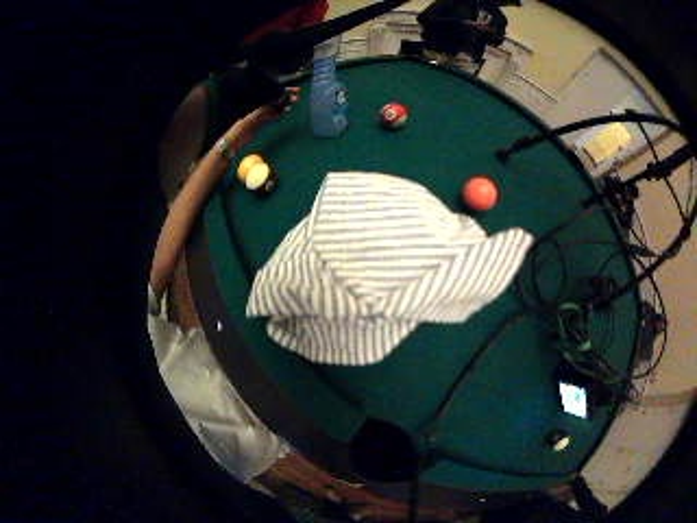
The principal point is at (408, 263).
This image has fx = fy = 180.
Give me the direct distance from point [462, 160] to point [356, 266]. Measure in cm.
30.5

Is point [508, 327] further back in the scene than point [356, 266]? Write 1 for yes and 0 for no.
1

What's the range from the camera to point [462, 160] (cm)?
31.8

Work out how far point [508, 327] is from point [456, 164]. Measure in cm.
30.8

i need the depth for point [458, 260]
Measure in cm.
17.9

